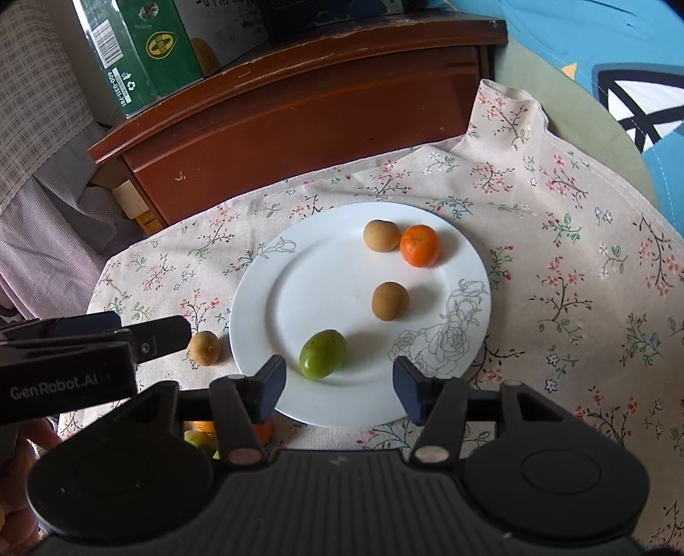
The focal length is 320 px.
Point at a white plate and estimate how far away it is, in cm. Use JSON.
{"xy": [314, 279], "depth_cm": 27.1}
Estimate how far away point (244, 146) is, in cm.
32.3
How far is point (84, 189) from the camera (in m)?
0.427
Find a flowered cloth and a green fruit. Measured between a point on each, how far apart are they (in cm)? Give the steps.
Flowered cloth: at (585, 271), depth ≈ 20.9 cm
Green fruit: at (321, 354), depth ≈ 19.7 cm
Gap in the image plane ≈ 22.6 cm
Depth gap = 20.9 − 19.7 = 1.2 cm
Straight-line distance = √(gap in the image plane² + depth gap²) = √(22.6² + 1.2²) = 22.6 cm
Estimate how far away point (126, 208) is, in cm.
48.2
